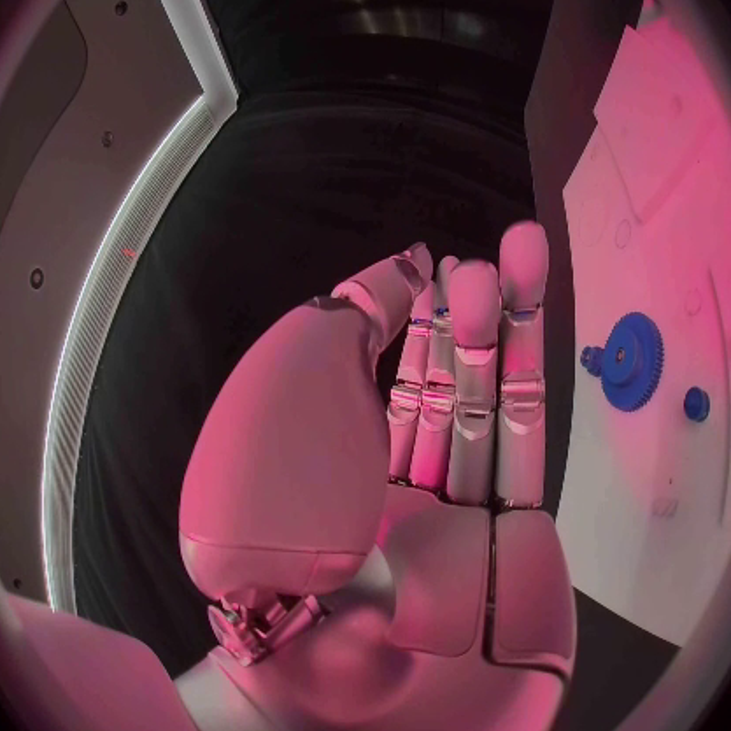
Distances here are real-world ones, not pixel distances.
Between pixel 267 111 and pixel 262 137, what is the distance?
0.611 feet

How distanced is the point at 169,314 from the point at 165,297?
0.09 metres

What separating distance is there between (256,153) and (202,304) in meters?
0.55

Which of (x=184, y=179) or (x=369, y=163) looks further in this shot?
(x=184, y=179)

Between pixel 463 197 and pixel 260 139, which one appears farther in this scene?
pixel 260 139

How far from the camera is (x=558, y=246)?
281 mm

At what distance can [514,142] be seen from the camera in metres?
0.57

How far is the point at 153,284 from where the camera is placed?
2.592 feet

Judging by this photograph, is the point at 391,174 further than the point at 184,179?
No

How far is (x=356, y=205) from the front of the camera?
0.63m

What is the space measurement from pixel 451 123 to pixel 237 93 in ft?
3.98

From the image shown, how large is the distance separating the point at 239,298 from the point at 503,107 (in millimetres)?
1086

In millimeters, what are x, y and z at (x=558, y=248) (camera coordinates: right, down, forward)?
(300, -140, 282)

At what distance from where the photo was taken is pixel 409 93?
670 millimetres

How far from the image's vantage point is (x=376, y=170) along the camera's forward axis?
637 millimetres

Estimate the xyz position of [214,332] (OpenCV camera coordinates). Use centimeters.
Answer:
(-47.4, -7.8, 66.5)

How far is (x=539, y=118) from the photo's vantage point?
0.34 meters

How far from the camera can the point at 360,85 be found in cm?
72.1

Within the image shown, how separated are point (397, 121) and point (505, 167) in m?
0.39

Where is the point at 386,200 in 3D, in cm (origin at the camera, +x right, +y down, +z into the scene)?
(6.0, -37.2, 61.4)

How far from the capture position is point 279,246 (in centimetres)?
66.2
